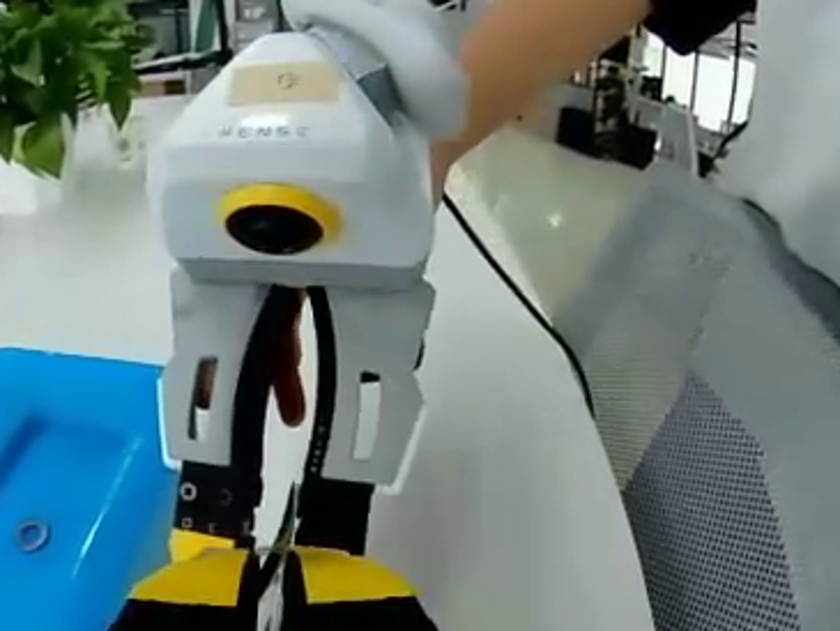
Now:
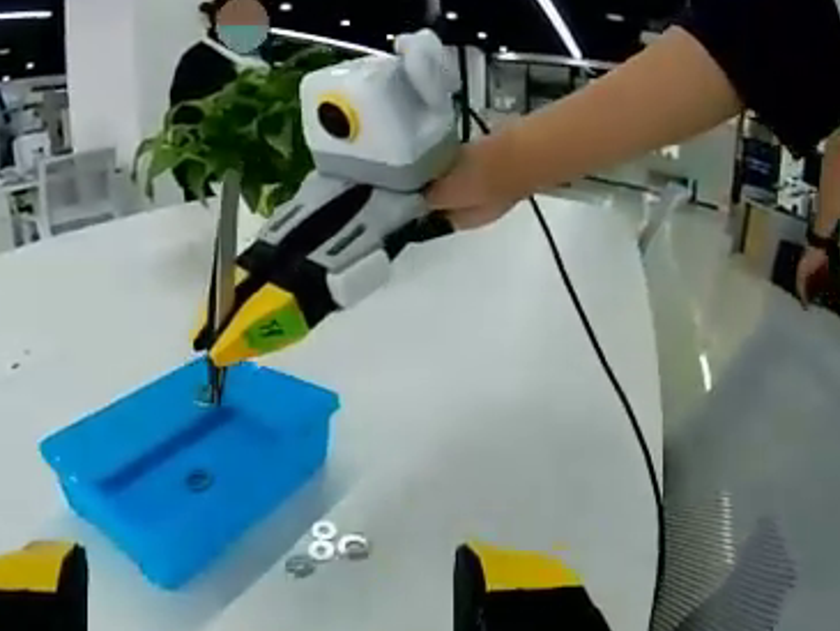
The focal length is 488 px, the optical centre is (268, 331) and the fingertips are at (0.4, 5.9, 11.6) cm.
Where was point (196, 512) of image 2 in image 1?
[38, 585]
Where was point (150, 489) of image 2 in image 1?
out of view
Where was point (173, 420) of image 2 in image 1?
out of view
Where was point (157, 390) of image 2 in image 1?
out of view
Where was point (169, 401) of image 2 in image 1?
out of view
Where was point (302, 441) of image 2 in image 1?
[136, 433]
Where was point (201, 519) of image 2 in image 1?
[45, 593]
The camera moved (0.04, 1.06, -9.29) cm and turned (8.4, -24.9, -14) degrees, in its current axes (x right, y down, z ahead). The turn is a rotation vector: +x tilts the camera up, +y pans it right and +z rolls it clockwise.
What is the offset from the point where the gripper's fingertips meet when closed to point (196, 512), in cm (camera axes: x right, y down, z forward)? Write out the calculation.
Same point in image 1: (38, 585)
Lens distortion: too large to triangulate
Depth ≈ 23.4 cm
Right of the camera ≈ -3.6 cm
Down from the camera ≈ 9.2 cm
Offset = (right, down, depth) − fingertips = (-3.6, 9.2, 23.4) − (0.4, 5.9, 11.6) = (-4.0, 3.3, 11.8) cm
Between the fingers? no
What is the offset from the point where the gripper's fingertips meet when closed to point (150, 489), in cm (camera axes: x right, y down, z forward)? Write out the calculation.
Same point in image 1: out of view, so can't triangulate
Depth ≈ 31.3 cm
Right of the camera ≈ -8.0 cm
Down from the camera ≈ 10.7 cm
Offset = (right, down, depth) − fingertips = (-8.0, 10.7, 31.3) − (0.4, 5.9, 11.6) = (-8.4, 4.8, 19.7) cm
Between the fingers? no
